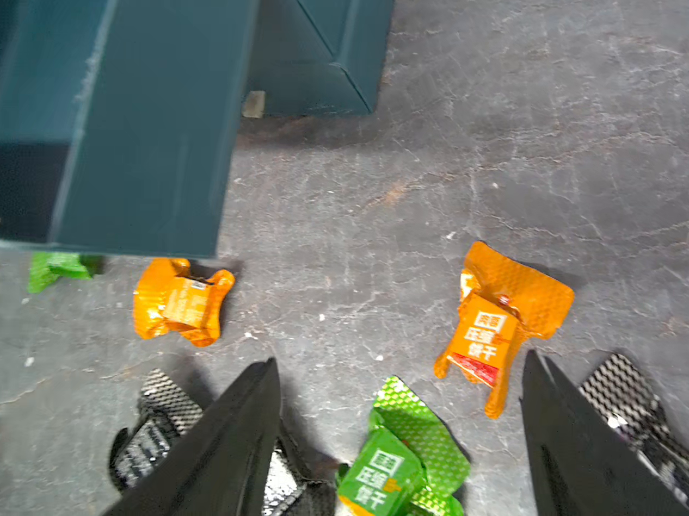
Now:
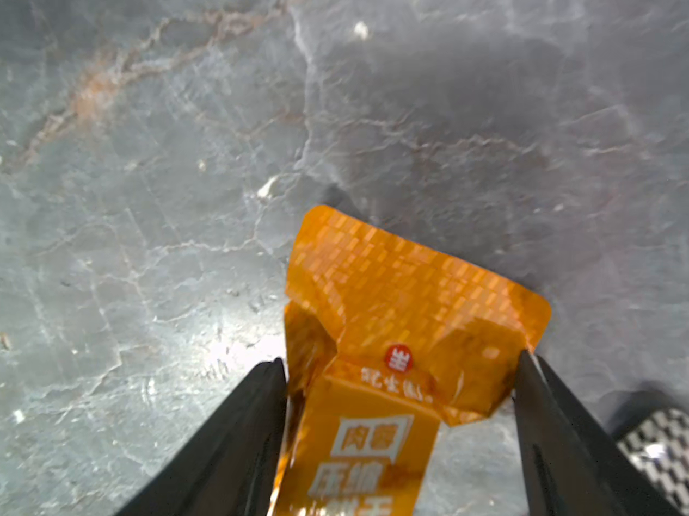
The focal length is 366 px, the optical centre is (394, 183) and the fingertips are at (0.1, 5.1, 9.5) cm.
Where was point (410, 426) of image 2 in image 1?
[505, 320]
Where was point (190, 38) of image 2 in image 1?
[432, 180]
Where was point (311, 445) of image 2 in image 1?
[467, 320]
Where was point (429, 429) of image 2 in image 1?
[514, 324]
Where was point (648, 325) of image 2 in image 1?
[610, 318]
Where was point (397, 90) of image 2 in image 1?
[506, 207]
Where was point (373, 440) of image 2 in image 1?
[490, 322]
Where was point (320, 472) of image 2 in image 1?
[469, 330]
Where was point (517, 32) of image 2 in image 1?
[553, 193]
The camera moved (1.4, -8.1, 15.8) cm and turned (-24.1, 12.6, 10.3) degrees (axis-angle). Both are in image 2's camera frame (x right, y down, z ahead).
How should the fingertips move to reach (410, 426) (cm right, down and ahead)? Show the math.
Match in image 1: (505, 320)
Lens distortion: small
Without the rotation = (505, 320) rotated by (24.1, -12.6, -10.3) degrees = (424, 145)
Disparity in y = 145 - 426 = -281 px
Pixels from centre = 145 - 183 = -38 px
Depth = (focal length * move down - pixels from centre * move ahead) / disparity = (366 * (-8.1) - (-38) * 15.8) / (-281) = (-2964.6 - (-600.4)) / (-281) = -2364.2 / (-281) = 8.4 cm
Right of the camera ≈ 0.4 cm
Down from the camera ≈ 5.2 cm
From the fingertips = (right, down, depth) - fingertips = (0.4, 5.2, 8.4) - (0.1, 5.1, 9.5) = (0.3, 0.1, -1.1) cm
Between the fingers? yes
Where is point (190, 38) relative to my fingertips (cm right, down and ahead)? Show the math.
Match in image 1: (432, 180)
Lens distortion: small
Without the rotation = (432, 180) rotated by (24.1, -12.6, -10.3) degrees = (334, 16)
Disparity in x = 334 - 190 = 144 px
Pixels from centre = 334 - 394 = -60 px
Depth = (focal length * move right - pixels from centre * move ahead) / disparity = (366 * 1.4 - (-60) * 15.8) / 144 = (512.4 - (-948)) / 144 = 1460.4 / 144 = 10.1 cm
Right of the camera ≈ -5.6 cm
Down from the camera ≈ -3.7 cm
From the fingertips = (right, down, depth) - fingertips = (-5.6, -3.7, 10.1) - (0.1, 5.1, 9.5) = (-5.7, -8.8, 0.6) cm
Between the fingers? no
